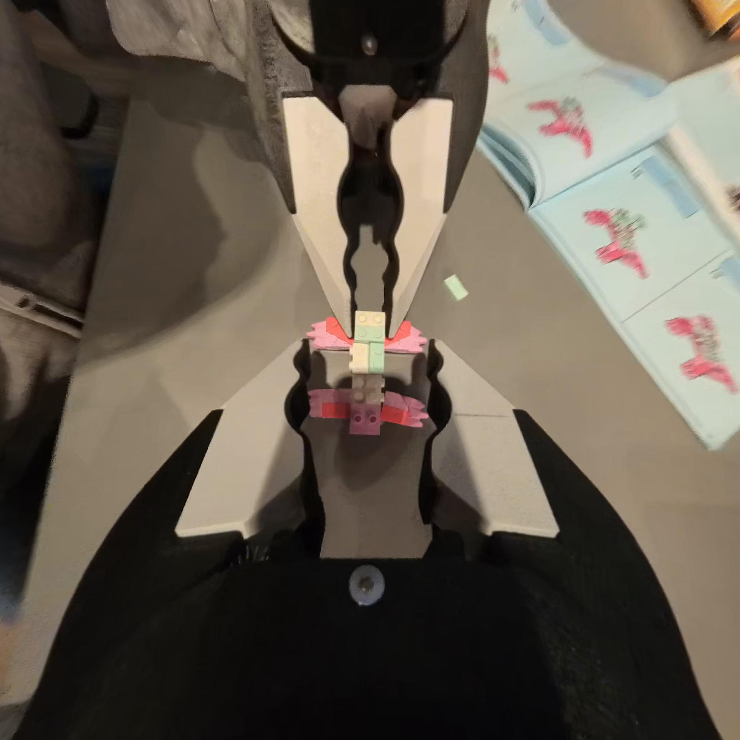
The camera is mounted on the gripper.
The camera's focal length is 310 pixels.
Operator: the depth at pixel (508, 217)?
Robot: Close to 0.219 meters.
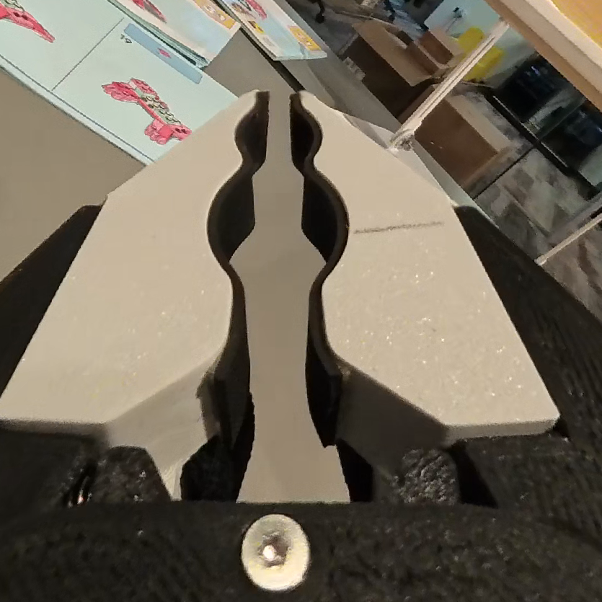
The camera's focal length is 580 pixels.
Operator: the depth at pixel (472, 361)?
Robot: Close to 0.076 meters.
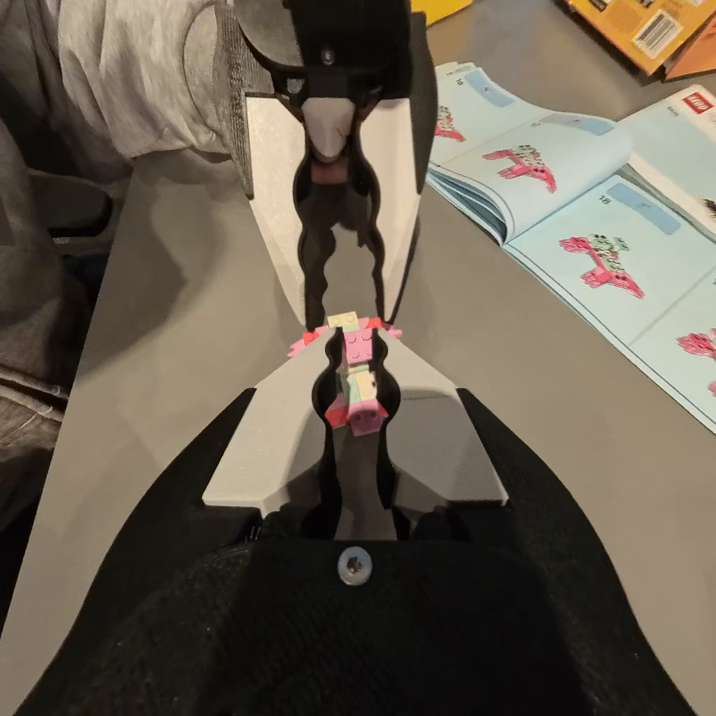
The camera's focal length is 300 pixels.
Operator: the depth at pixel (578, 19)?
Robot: Close to 0.329 meters.
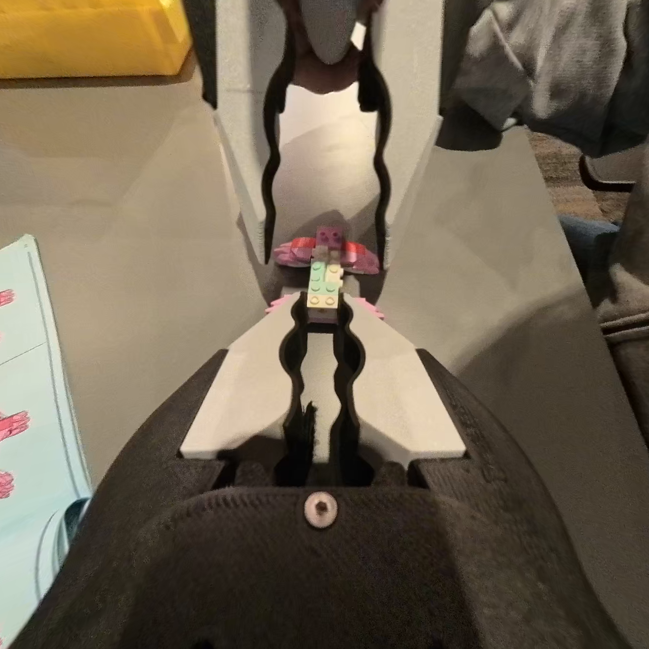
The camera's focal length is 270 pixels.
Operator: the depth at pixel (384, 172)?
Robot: Close to 0.118 meters.
